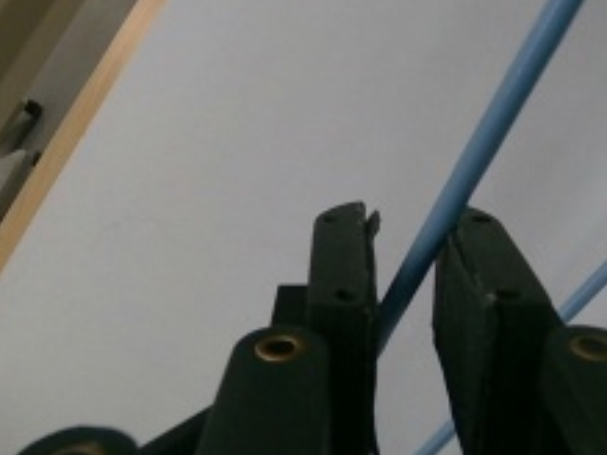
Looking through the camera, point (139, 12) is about 51.6 centimeters away.
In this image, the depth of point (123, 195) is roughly 36.2 centimeters.
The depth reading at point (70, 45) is 213.7 centimeters.
